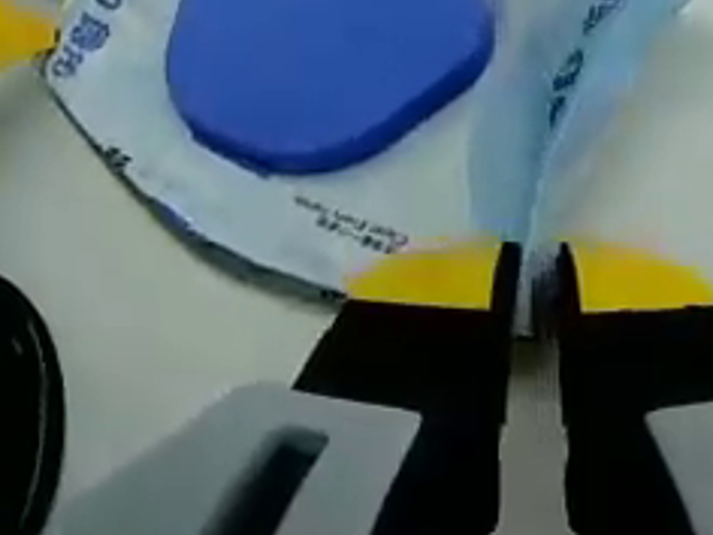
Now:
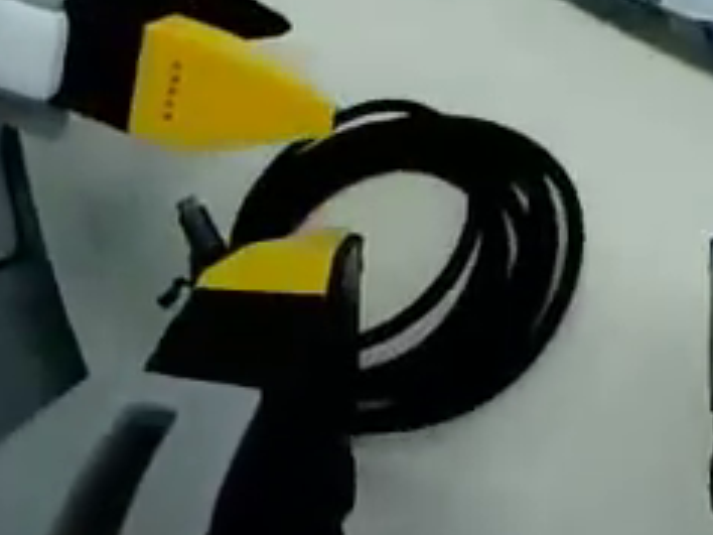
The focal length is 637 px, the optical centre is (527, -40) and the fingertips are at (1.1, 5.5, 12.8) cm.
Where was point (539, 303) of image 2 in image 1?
[31, 474]
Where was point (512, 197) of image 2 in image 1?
[8, 346]
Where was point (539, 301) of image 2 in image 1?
[31, 472]
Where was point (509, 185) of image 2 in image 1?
[8, 338]
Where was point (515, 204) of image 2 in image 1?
[8, 351]
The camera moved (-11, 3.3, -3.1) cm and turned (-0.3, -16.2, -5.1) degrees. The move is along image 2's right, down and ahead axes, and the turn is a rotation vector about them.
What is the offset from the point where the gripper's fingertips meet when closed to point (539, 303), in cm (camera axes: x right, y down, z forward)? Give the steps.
Match in image 1: (31, 474)
Lens distortion: too large to triangulate
Depth ≈ 13.9 cm
Right of the camera ≈ 0.3 cm
Down from the camera ≈ 8.4 cm
From the fingertips = (right, down, depth) − fingertips = (0.3, 8.4, 13.9) − (1.1, 5.5, 12.8) = (-0.8, 2.9, 1.1) cm
Would the fingertips close on that exact spot? no
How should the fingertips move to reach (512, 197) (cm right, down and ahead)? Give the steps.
Match in image 1: (8, 346)
Lens distortion: too large to triangulate
Depth ≈ 16.3 cm
Right of the camera ≈ -0.4 cm
Down from the camera ≈ 6.4 cm
From the fingertips = (right, down, depth) − fingertips = (-0.4, 6.4, 16.3) − (1.1, 5.5, 12.8) = (-1.5, 0.9, 3.5) cm
Would the fingertips close on that exact spot? no
